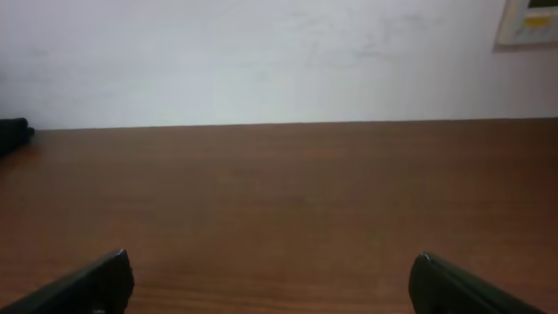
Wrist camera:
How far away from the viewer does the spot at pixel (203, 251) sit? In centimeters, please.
Approx. 32.8 centimeters.

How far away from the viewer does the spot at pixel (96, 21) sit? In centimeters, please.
Approx. 55.7 centimeters.

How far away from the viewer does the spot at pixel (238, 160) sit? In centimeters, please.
Approx. 50.1 centimeters.

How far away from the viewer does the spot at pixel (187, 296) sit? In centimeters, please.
Approx. 27.9 centimeters.

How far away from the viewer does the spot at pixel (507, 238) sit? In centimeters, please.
Approx. 32.3 centimeters.

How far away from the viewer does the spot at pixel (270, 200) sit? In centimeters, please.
Approx. 40.3 centimeters.

